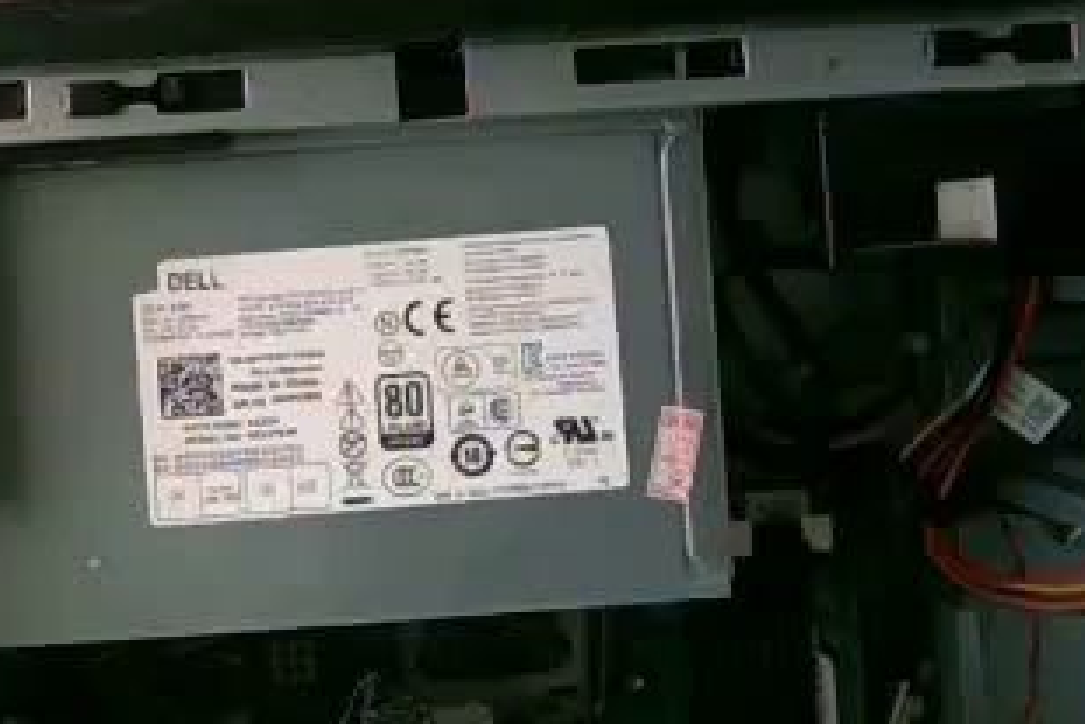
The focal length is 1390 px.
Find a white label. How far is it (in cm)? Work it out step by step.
Position in the image: (428, 368)
Endpoints: (140, 396), (618, 358)
Apparent size = sqrt((618 - 140)^2 + (396 - 358)^2) = 480 px
True size: about 7.8 cm
Depth = focal length * true size / apparent size = 1390 * 7.8 / 480 = 22.6 cm
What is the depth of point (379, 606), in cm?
22.4
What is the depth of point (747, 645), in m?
0.362
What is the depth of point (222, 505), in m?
0.223
